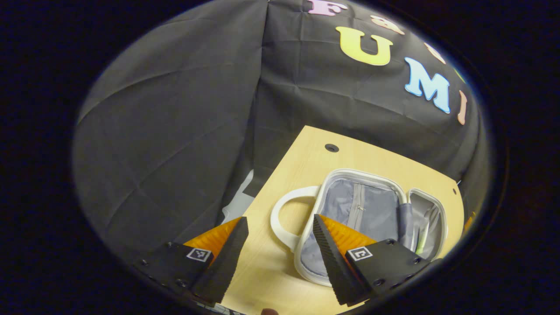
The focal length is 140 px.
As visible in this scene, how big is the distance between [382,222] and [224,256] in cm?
38.2

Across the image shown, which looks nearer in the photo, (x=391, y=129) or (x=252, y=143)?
(x=391, y=129)

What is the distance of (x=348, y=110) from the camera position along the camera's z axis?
760mm

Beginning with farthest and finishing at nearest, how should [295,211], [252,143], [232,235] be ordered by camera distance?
[252,143]
[295,211]
[232,235]

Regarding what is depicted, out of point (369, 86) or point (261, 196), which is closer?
point (261, 196)

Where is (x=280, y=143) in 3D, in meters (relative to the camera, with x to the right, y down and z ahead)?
(0.001, -0.157, 1.108)

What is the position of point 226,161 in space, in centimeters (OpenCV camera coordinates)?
(-37.3, 0.1, 92.4)

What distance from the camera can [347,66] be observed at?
1.954 feet

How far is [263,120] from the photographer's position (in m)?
1.055

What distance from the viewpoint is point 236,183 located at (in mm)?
1207

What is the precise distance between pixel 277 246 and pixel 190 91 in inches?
27.86

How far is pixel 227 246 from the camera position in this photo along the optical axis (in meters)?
0.080

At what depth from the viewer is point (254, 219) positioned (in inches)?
12.00

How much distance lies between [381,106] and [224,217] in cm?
152.2

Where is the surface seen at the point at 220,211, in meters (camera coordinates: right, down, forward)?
(-0.497, 0.476, 1.031)

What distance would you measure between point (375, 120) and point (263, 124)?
0.833 meters

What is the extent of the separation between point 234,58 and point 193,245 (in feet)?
2.952

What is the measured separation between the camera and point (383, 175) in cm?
47.3

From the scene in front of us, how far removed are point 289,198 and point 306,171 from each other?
0.153m

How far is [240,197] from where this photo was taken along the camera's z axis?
126.5 cm

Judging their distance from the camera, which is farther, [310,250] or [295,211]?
[295,211]

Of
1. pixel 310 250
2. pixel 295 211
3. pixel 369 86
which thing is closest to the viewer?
pixel 310 250

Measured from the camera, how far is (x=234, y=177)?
1128mm
